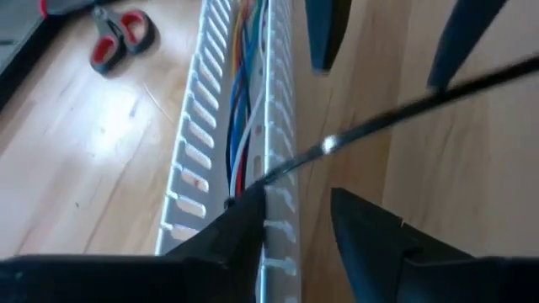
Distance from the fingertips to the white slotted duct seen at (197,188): 6 cm.
